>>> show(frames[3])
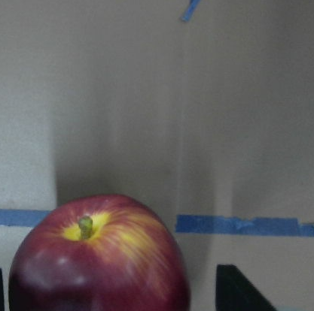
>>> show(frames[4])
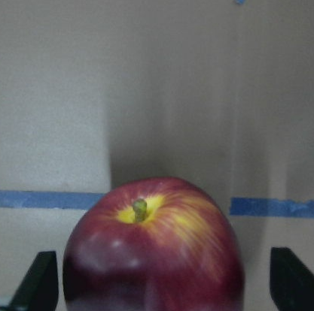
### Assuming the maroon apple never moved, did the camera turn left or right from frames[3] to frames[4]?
left

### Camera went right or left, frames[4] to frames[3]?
right

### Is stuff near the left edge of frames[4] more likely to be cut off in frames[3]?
yes

